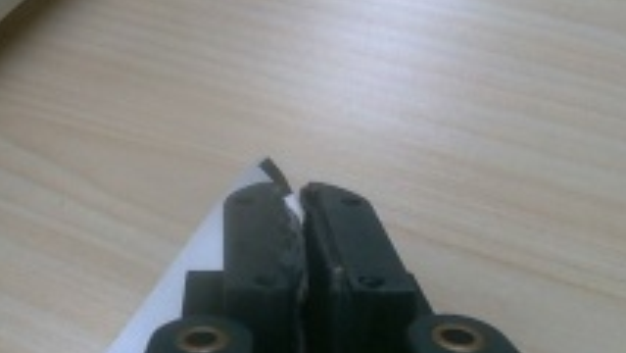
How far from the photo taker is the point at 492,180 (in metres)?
0.189

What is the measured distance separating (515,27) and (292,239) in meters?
0.176

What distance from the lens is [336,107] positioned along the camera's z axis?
204 millimetres

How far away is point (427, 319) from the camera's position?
0.076 meters

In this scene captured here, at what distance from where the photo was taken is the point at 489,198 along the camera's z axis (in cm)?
18.5

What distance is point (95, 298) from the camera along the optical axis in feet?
0.491

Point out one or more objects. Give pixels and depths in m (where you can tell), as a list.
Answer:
- counter [492, 27]: 0.239 m
- white paper packet [148, 342]

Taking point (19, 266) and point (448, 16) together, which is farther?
point (448, 16)

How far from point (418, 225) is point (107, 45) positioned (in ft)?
0.393

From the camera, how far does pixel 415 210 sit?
179mm

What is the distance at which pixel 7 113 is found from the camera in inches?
7.38

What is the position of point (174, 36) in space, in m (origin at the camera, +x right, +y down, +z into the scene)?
(-0.048, -0.049, 0.220)

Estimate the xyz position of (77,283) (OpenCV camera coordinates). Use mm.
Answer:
(-58, 27, 152)

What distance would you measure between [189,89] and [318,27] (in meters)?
0.056

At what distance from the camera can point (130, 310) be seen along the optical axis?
0.489ft

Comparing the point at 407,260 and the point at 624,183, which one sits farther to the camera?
the point at 624,183

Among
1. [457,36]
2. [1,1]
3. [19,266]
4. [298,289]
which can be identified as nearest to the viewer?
[298,289]

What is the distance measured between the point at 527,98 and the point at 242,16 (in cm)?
10.0
